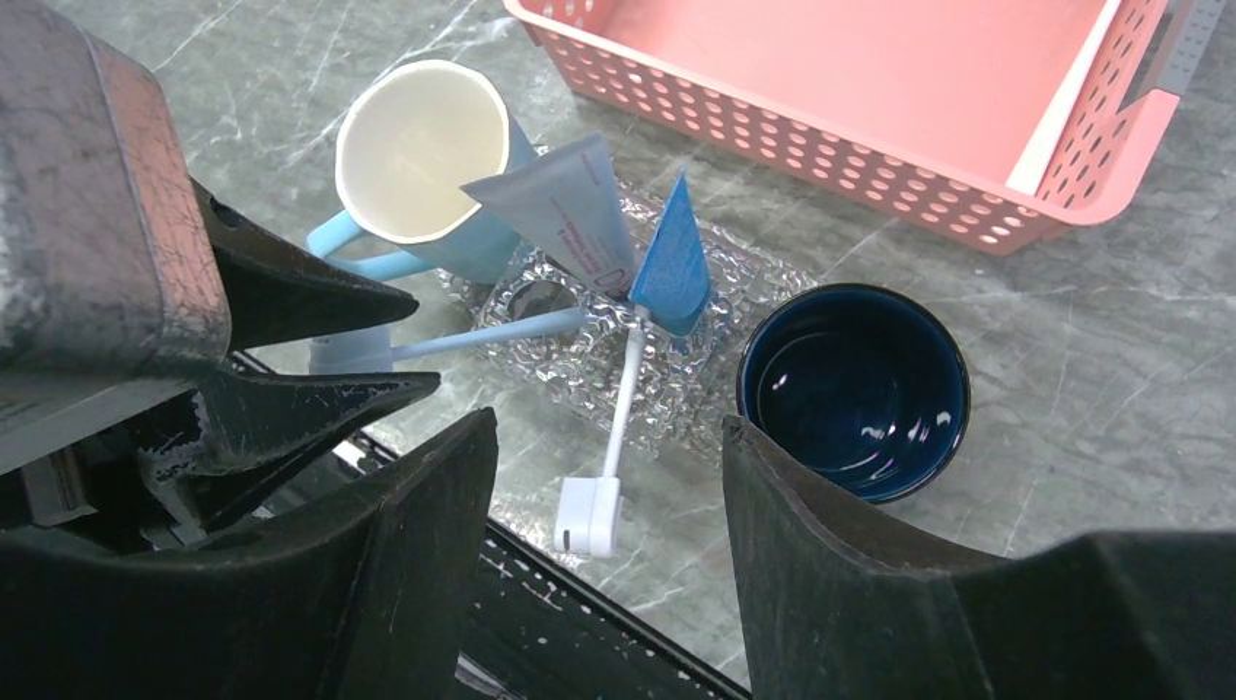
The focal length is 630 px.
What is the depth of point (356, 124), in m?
0.280
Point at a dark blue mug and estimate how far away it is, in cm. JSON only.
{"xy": [854, 387], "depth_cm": 32.5}
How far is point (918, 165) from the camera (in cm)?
26.5
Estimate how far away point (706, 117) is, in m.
0.330
